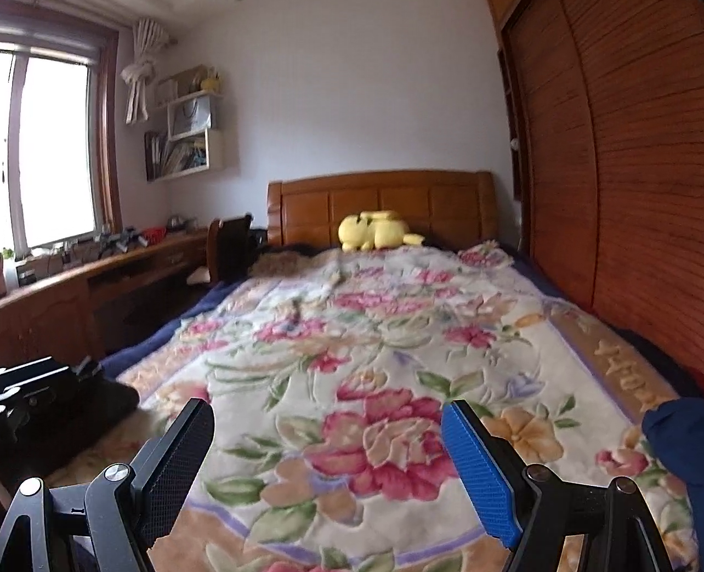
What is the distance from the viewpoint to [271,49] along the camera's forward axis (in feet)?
6.24

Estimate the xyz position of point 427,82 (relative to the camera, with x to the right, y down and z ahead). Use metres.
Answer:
(0.509, -1.323, 1.887)

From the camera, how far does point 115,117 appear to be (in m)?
1.57

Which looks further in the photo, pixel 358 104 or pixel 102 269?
pixel 358 104

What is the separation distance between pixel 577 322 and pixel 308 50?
2.21 meters

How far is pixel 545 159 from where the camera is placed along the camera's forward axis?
128.9 cm

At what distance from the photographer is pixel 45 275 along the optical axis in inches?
43.09

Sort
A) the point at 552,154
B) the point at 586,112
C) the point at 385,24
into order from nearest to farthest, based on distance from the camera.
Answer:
the point at 586,112
the point at 552,154
the point at 385,24

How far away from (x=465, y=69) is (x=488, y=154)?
60.4 cm

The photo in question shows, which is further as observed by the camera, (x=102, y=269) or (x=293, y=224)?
(x=293, y=224)

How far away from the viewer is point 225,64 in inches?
76.31

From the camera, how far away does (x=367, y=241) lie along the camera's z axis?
74.02 inches

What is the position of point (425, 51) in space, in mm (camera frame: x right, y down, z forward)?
(507, -1551, 1823)

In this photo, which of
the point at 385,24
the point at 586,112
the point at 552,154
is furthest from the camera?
the point at 385,24

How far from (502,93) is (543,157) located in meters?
0.88

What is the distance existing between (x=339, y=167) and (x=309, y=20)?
3.776 feet

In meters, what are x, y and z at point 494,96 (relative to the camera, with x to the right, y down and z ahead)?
(0.951, -1.258, 1.851)

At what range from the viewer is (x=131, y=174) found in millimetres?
1814

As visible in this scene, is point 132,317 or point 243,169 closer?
point 132,317

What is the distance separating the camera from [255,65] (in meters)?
1.94

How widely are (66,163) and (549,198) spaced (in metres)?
2.53

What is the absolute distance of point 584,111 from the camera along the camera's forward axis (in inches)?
34.36

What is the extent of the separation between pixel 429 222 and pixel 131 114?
79.52 inches
